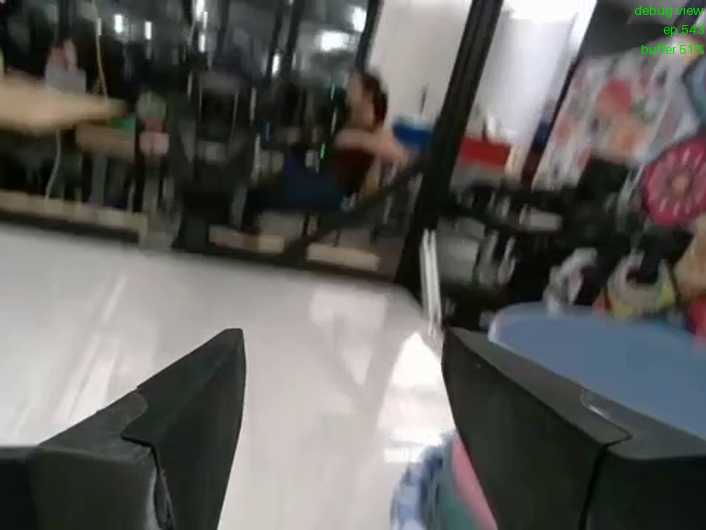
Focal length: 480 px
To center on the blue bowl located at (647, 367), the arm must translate right.
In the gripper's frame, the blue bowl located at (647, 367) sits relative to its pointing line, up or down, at 0.094 m down.
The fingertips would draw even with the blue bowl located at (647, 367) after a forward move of 0.147 m.
